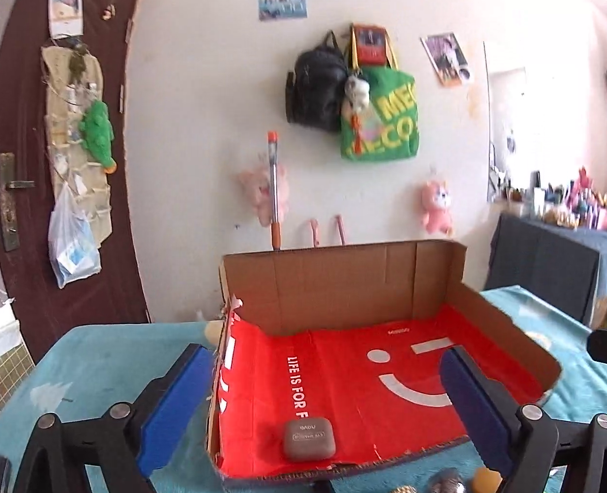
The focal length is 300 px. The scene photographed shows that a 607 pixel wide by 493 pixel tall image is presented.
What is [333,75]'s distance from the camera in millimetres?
922

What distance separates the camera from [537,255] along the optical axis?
1025mm

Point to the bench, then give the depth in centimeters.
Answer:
(99, 343), 41.5 centimeters

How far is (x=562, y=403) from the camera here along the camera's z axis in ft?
0.738

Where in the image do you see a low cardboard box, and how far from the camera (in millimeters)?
(340,275), 428 millimeters

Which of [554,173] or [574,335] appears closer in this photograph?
[574,335]

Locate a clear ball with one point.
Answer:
(445, 484)

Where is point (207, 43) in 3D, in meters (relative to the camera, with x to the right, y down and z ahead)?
(-0.438, -0.902, 1.056)

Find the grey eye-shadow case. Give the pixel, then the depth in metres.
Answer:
(308,439), 0.235 metres

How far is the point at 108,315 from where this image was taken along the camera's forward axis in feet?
3.330

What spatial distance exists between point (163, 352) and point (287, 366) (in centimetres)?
19.9

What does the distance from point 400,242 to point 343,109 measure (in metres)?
0.783

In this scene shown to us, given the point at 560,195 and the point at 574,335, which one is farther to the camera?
the point at 560,195

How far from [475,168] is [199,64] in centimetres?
137.3

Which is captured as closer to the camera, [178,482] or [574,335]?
[178,482]

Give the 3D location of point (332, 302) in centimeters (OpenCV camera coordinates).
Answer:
(4.2, 8.3, 43.8)

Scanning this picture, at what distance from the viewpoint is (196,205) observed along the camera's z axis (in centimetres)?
125.9

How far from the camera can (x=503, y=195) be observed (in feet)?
4.277

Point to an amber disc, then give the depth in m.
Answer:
(486, 481), 0.159 m

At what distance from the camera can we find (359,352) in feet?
1.289

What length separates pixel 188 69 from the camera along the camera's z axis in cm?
108.6

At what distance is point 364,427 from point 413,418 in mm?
56
